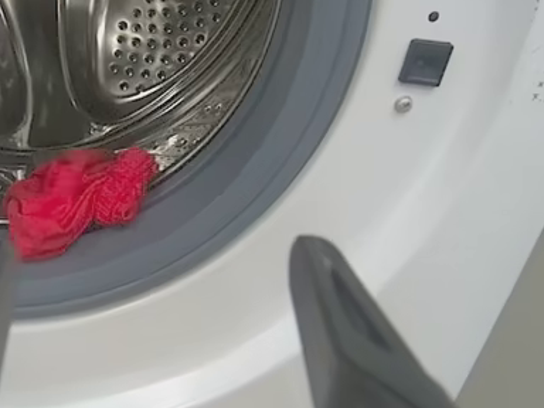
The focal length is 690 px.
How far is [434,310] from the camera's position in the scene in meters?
0.416

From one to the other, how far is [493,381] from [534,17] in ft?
2.245

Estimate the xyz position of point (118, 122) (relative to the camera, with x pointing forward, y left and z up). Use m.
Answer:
(0.676, 0.153, 0.081)

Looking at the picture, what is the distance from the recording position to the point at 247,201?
359 millimetres

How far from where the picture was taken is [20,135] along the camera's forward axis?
669 mm

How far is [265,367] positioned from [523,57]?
213 mm

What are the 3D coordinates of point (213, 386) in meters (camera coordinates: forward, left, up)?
(0.407, 0.034, -0.108)

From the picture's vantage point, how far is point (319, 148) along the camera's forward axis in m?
0.361

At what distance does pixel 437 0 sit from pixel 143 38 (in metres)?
0.372

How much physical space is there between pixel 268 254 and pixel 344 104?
0.304ft

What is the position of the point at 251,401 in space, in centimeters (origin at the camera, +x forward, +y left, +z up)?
(41.9, 1.2, -12.0)

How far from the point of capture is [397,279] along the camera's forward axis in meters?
0.395

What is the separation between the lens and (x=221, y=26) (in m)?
0.661

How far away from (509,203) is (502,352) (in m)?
0.649

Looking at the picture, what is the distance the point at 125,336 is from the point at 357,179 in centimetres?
15.7

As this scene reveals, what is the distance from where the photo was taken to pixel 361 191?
0.379 metres

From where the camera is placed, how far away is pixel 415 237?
0.387 metres

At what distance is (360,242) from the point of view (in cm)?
39.5
